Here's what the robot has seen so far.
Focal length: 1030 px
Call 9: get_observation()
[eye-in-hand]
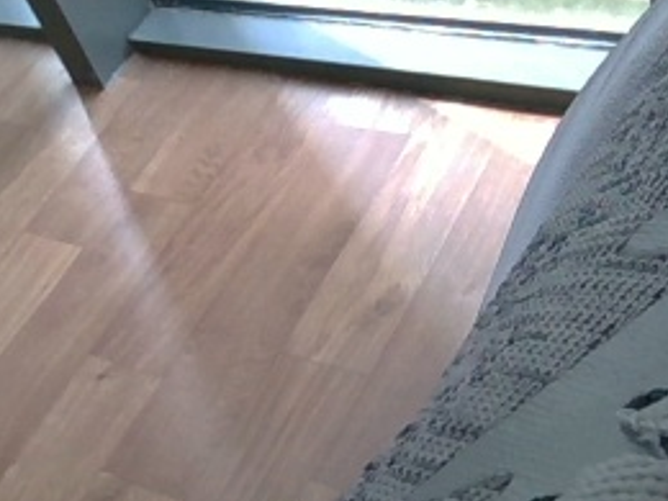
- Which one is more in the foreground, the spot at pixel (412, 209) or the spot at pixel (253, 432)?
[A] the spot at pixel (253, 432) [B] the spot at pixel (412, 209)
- [A] the spot at pixel (253, 432)
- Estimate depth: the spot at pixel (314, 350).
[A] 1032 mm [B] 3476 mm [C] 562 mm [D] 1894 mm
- [A] 1032 mm
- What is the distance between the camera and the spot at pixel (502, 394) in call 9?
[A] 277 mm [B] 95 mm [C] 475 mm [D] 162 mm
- [B] 95 mm
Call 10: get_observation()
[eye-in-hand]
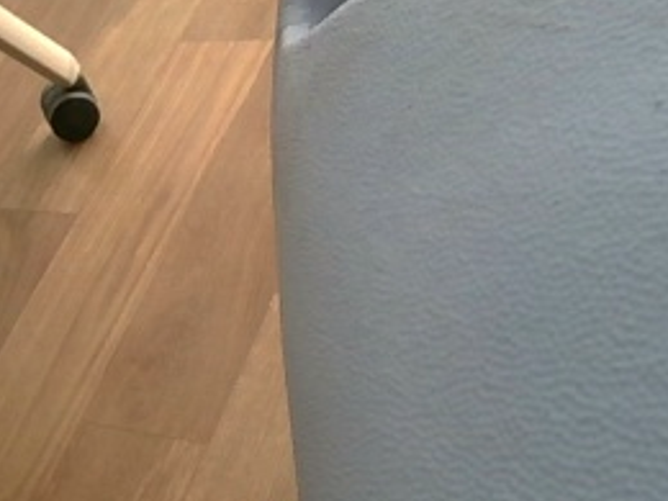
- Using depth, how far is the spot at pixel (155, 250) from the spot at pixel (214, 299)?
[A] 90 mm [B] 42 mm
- [A] 90 mm
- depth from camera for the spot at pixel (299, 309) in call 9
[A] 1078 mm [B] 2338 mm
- [A] 1078 mm
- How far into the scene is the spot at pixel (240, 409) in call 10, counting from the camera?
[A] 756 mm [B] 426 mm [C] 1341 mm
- [A] 756 mm
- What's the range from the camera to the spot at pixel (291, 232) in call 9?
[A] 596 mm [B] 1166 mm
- [B] 1166 mm
